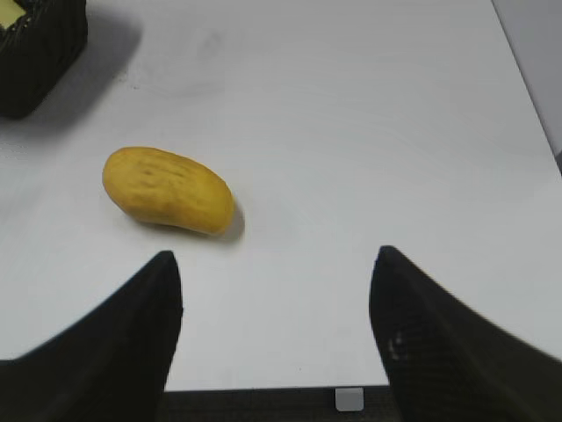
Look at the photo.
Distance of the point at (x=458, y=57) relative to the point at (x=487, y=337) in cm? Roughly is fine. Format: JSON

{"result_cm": 47}

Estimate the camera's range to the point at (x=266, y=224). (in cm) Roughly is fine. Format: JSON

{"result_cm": 38}

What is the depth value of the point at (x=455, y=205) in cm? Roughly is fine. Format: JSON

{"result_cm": 39}

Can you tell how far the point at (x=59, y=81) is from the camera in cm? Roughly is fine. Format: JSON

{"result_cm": 46}

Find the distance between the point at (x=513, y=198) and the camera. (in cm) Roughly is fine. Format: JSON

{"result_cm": 39}

